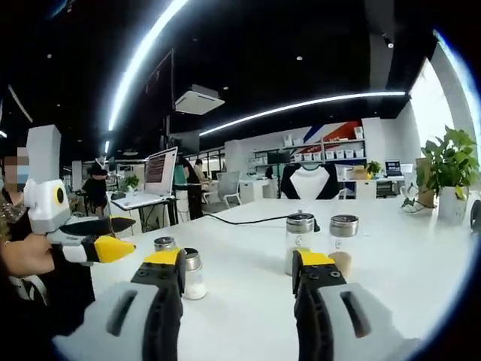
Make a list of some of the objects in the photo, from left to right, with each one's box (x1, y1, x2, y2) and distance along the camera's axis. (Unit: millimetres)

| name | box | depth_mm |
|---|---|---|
| laptop | [112, 147, 177, 211] | 783 |
| computer monitor | [145, 147, 177, 196] | 790 |
| computer monitor | [169, 130, 201, 155] | 2020 |
| white ceiling air conditioner | [175, 85, 225, 115] | 2880 |
| gray office chair | [202, 171, 242, 214] | 2438 |
| black and white chair | [280, 164, 340, 200] | 1189 |
| glass jar with metal lid | [285, 210, 315, 276] | 255 |
| glass jar with metal lid | [328, 214, 358, 277] | 203 |
| white storage bin | [354, 126, 364, 139] | 3548 |
| white storage bin | [355, 149, 365, 158] | 3559 |

